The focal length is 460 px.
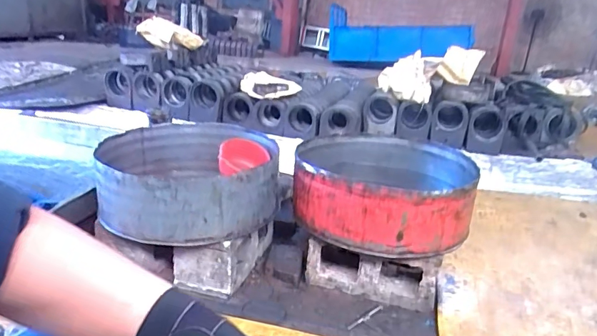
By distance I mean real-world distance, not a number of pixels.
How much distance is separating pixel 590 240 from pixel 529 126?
41.61 inches

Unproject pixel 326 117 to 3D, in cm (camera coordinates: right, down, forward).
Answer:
(17.3, -30.9, 279.5)

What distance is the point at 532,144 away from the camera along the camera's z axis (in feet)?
8.403

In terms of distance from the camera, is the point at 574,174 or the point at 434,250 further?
the point at 574,174

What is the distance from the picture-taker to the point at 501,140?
2.657 m

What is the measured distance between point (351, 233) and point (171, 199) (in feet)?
1.582

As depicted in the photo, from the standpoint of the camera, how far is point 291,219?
5.748 ft

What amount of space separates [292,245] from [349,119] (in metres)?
1.426

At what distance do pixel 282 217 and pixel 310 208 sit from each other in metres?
0.449

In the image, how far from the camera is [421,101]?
2732 mm

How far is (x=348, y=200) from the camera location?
1204 mm

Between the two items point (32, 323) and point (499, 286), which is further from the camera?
point (499, 286)

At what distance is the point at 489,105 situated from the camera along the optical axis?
2657 mm

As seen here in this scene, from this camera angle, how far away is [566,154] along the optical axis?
2.519 metres

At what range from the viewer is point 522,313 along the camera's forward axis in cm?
128.3

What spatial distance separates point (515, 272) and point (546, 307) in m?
0.175

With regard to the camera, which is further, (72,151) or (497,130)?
(497,130)

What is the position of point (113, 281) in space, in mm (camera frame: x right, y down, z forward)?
(-143, 88, 352)

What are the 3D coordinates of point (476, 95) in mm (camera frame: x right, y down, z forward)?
(1053, -428, 2690)

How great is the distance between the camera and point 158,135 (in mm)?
1673

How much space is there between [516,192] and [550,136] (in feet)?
2.083

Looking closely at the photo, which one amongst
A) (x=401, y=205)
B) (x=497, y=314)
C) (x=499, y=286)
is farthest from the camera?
(x=499, y=286)

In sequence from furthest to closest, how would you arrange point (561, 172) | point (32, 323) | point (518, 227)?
point (561, 172)
point (518, 227)
point (32, 323)
